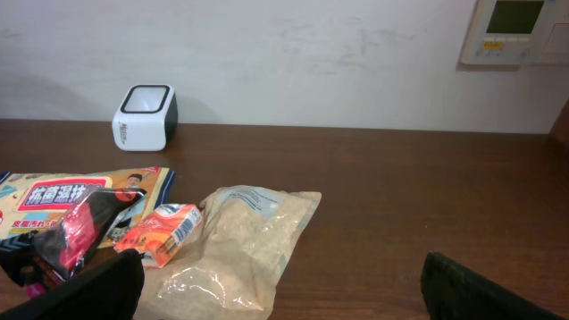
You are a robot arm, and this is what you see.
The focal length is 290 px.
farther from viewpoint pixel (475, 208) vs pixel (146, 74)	pixel (146, 74)
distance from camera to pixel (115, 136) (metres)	0.493
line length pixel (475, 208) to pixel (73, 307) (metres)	0.455
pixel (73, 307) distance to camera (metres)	0.064
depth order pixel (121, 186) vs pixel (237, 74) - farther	pixel (237, 74)
